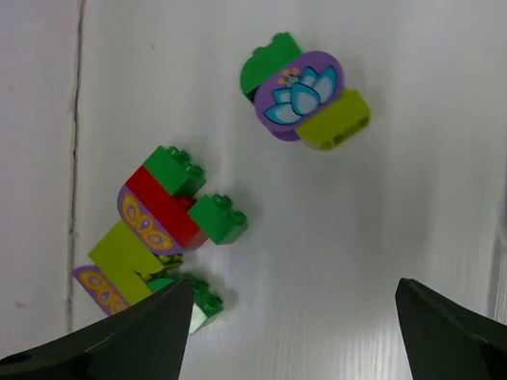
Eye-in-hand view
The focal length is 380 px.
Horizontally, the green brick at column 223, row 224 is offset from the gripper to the left.
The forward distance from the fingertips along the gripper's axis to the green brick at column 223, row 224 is 3.7 inches.
